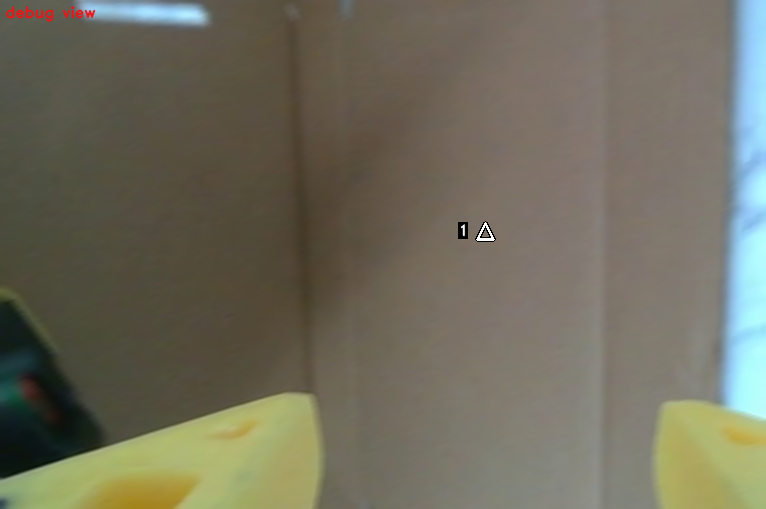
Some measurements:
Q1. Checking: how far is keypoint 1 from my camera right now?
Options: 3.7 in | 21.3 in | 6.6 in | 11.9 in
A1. 11.9 in

